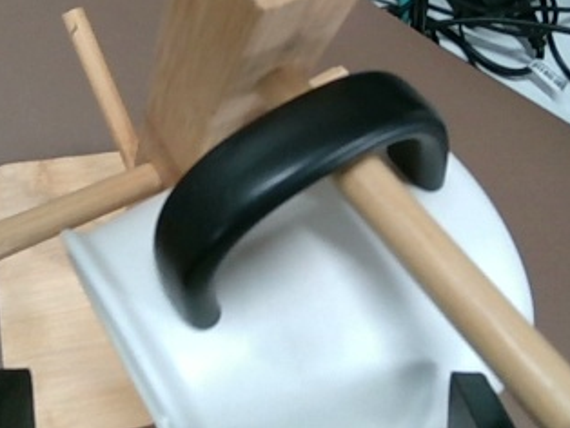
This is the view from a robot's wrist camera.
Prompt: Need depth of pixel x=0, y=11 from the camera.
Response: 45.0 cm

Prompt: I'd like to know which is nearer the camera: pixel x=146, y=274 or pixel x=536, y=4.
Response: Pixel x=146, y=274

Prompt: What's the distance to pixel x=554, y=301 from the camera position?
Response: 49.6 cm

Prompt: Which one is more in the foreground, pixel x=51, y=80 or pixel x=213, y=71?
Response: Pixel x=213, y=71

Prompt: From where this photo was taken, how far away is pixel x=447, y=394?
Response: 15.3 cm

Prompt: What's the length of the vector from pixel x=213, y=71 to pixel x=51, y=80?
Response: 34.6 cm

